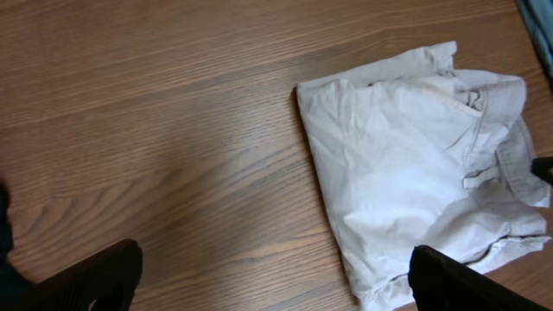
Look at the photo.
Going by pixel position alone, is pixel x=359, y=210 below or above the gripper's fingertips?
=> above
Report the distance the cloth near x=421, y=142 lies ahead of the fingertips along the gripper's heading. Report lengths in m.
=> 0.222
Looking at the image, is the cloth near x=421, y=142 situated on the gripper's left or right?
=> right
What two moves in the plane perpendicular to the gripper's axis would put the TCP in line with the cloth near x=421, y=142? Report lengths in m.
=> 0.163 to the right; 0.053 down
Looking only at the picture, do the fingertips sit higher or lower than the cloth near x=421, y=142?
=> lower
